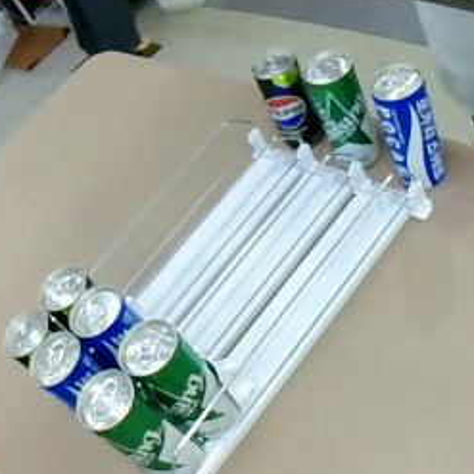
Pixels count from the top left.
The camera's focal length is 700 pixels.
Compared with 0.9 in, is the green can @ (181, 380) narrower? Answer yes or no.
no

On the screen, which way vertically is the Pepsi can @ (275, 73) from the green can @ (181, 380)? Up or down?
up

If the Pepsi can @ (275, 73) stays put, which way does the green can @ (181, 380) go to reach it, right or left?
right

